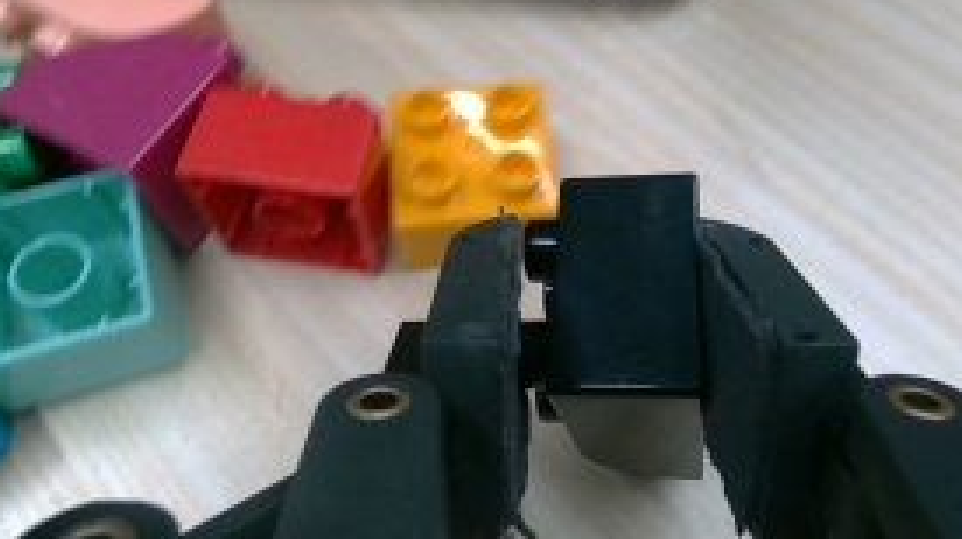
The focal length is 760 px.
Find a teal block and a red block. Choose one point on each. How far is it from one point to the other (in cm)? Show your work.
Teal block: at (61, 295), depth ≈ 12.7 cm
Red block: at (285, 162), depth ≈ 13.1 cm
Offset across the image ≈ 4.3 cm
Depth offset = 13.1 - 12.7 = 0.4 cm
Total distance = √(offset across the image² + depth offset²) = √(4.3² + 0.4²) = 4.3 cm
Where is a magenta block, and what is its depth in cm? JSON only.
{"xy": [110, 99], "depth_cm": 13.6}
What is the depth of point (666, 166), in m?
0.174
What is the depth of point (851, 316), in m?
0.158
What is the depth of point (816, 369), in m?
0.071
